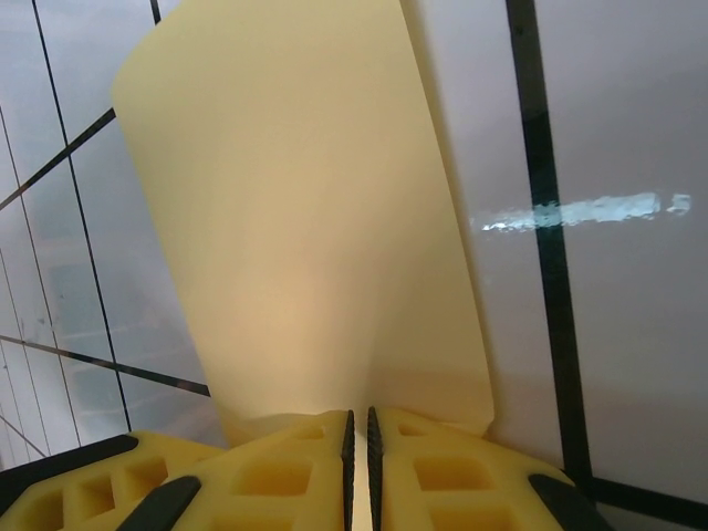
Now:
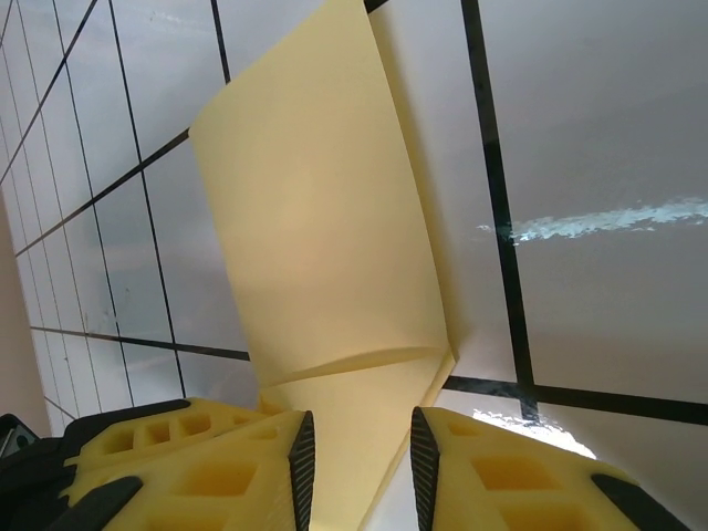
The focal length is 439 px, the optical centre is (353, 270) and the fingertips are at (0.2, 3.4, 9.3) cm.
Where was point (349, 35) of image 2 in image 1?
out of view
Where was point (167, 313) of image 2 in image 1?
[105, 327]
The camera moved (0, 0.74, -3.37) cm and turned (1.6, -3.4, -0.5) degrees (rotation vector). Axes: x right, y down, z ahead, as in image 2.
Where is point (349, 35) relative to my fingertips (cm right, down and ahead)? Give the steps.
In image 1: out of view, so can't triangulate
Depth ≈ 11.8 cm
Right of the camera = (x − centre x) × depth / focal length = (349 − 353) × 11.8 / 439 = -0.1 cm
Down from the camera = (y − centre y) × depth / focal length = (35 − 270) × 11.8 / 439 = -6.3 cm
Offset = (right, down, depth) − fingertips = (-0.1, -6.3, 11.8) − (0.2, 3.4, 9.3) = (-0.3, -9.7, 2.5) cm
Between the fingers? no
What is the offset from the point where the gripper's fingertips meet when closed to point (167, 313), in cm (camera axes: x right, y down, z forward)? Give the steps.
In image 1: (105, 327)
Lens distortion: small
With the camera's turn undone = (105, 327) rotated by (-1.6, 3.4, 0.5) degrees = (137, 336)
Parallax in x = 137 − 167 = -30 px
Pixels from centre = 137 − 353 = -216 px
Depth = (focal length × move right − pixels from centre × move ahead) / parallax = (439 × 0 − (-216) × (-3.37)) / (-30) = (0 − 727.92) / (-30) = -727.92 / (-30) = 24.3 cm
Right of the camera = (x − centre x) × depth / focal length = (167 − 353) × 24.3 / 439 = -10.3 cm
Down from the camera = (y − centre y) × depth / focal length = (313 − 270) × 24.3 / 439 = 2.4 cm
Offset = (right, down, depth) − fingertips = (-10.3, 2.4, 24.3) − (0.2, 3.4, 9.3) = (-10.5, -1.0, 15.0) cm
Between the fingers? no
